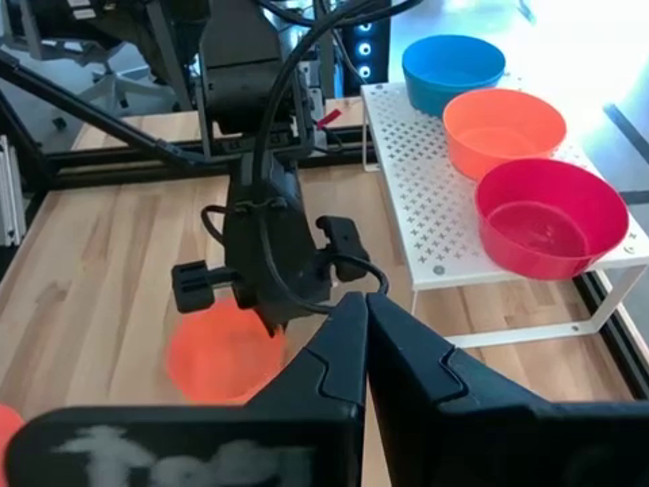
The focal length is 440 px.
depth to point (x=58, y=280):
57.4 centimetres
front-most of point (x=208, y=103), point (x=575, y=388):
point (x=208, y=103)
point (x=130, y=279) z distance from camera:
56.8 centimetres
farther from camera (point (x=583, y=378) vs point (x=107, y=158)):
point (x=107, y=158)
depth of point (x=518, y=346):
47.3 centimetres
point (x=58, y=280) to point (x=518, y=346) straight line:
56.8 centimetres
